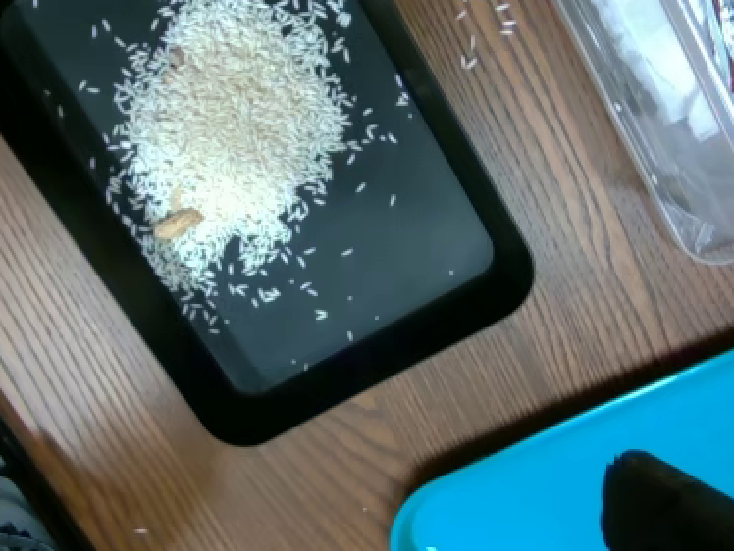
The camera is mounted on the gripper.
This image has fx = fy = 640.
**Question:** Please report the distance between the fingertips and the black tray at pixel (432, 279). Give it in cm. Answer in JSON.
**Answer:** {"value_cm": 26.2}

